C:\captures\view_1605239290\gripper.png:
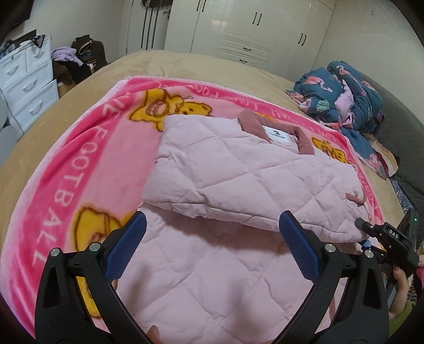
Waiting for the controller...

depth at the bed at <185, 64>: 88cm
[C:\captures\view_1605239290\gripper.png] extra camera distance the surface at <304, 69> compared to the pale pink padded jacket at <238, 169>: 184cm
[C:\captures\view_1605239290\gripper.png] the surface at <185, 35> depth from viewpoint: 170cm
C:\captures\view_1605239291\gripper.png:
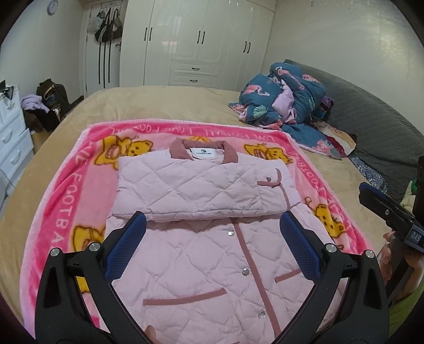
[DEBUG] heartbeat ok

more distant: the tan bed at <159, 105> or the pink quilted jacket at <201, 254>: the tan bed
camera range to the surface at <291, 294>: 22cm
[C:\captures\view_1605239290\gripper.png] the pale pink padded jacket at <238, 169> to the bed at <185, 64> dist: 96cm
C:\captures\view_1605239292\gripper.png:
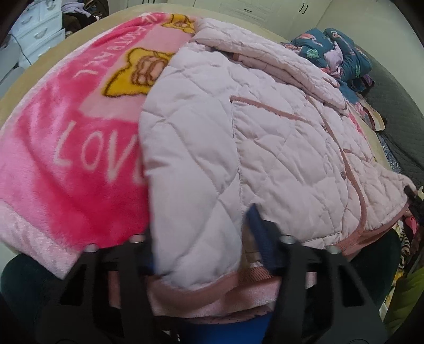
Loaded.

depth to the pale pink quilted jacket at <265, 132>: 16cm
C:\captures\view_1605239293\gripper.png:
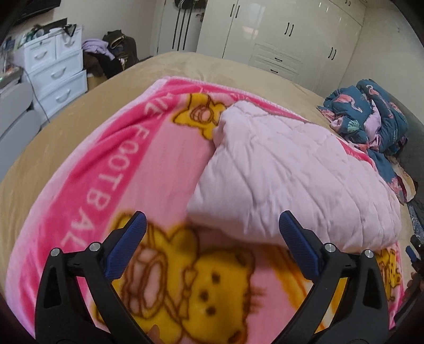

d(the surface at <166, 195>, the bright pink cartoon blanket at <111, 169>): 11cm
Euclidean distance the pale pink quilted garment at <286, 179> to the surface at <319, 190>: 5cm
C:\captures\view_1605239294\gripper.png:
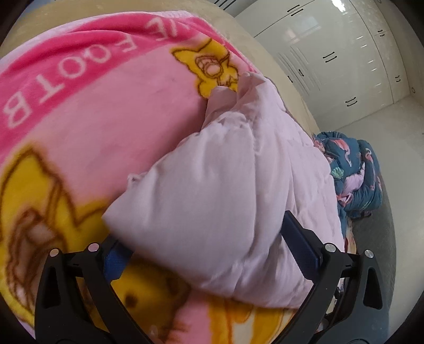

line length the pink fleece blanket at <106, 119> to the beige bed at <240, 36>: 91cm
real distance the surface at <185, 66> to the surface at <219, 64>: 11cm
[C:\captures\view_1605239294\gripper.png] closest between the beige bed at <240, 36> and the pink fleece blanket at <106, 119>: the pink fleece blanket
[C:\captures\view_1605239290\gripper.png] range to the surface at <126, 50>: 213cm
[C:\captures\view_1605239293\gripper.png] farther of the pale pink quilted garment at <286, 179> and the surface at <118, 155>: the surface at <118, 155>
